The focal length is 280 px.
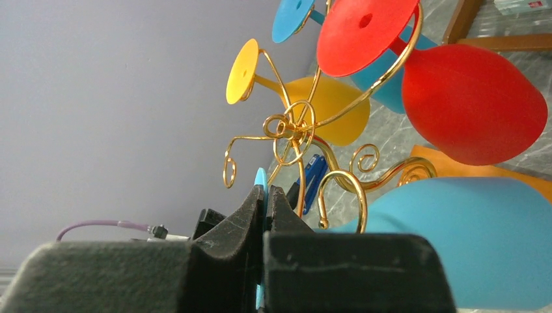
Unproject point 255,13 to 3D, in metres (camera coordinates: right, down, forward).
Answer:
(-0.068, -0.376, 0.747)

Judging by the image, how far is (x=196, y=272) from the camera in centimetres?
3.4

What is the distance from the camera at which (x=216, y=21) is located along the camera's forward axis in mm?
711

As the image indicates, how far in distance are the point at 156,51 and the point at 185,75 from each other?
0.084 m

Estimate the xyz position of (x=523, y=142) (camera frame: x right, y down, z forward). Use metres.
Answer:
(0.186, -0.010, 0.215)

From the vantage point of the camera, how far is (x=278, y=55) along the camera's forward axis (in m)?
0.811

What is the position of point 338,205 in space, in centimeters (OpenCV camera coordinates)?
(12.4, 10.8, 60.7)

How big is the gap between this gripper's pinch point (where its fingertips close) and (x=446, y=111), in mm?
147

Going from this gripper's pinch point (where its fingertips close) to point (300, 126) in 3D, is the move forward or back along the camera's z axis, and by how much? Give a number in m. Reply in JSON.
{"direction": "forward", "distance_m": 0.086}

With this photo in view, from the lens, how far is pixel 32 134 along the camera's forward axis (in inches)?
24.26

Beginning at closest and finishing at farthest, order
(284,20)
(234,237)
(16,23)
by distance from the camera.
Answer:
1. (234,237)
2. (284,20)
3. (16,23)

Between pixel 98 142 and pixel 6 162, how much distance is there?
0.179 meters

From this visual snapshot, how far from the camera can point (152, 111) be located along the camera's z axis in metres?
0.709

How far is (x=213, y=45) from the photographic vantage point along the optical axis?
72.5 cm

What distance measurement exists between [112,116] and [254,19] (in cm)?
43.6

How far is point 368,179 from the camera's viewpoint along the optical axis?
0.559 meters

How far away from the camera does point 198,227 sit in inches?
15.97

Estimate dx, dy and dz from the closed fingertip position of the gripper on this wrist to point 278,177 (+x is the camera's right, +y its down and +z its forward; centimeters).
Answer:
(-0.3, 4.6, 68.3)

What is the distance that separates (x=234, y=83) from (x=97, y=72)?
484mm

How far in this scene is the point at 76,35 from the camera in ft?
1.957

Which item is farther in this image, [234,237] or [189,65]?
[189,65]

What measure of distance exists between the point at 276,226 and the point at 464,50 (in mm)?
195

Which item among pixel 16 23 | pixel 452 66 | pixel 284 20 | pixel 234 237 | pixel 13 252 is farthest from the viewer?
pixel 13 252

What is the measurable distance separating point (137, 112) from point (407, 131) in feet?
2.016

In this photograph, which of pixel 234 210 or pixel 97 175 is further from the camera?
pixel 234 210

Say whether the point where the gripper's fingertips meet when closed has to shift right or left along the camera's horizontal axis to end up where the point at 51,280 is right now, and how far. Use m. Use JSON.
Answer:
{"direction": "left", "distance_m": 0.019}
